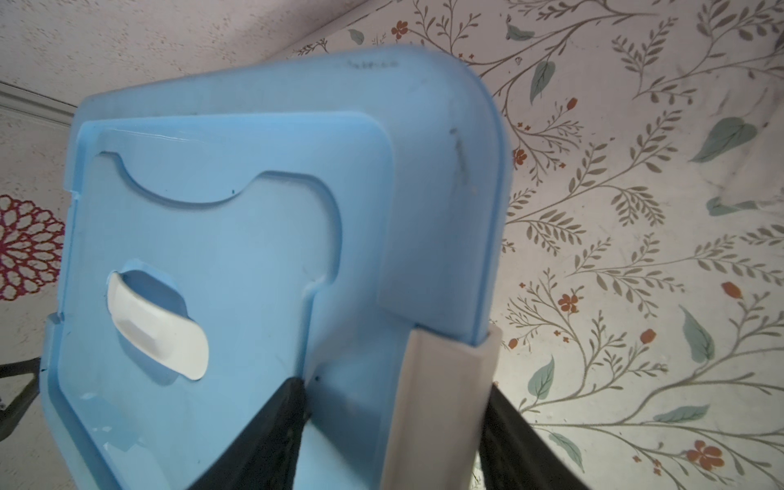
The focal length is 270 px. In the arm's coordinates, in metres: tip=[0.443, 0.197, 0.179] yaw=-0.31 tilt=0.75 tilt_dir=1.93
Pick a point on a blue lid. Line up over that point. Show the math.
Blue lid: pixel (290, 198)
Going straight down, the gripper lands at: (385, 395)
Error right in the image ≈ -0.028 m
Error up in the image ≈ 0.064 m
Image right, in the arm's axes = (cos(yaw), sin(yaw)) = (cos(-0.31), sin(-0.31)) = (0.952, -0.305)
Image up, in the arm's axes = (-sin(yaw), cos(yaw)) = (0.305, 0.952)
Move = error right × image right + error up × image up = -0.028 × (0.952, -0.305) + 0.064 × (0.305, 0.952) = (-0.007, 0.069) m
Target = tip + move = (0.443, 0.197) + (-0.007, 0.069) = (0.436, 0.266) m
Length of the move = √((-0.007)² + 0.069²) = 0.069 m
Lined up before the move (within 0.02 m)? 0.069 ≥ 0.02, so no
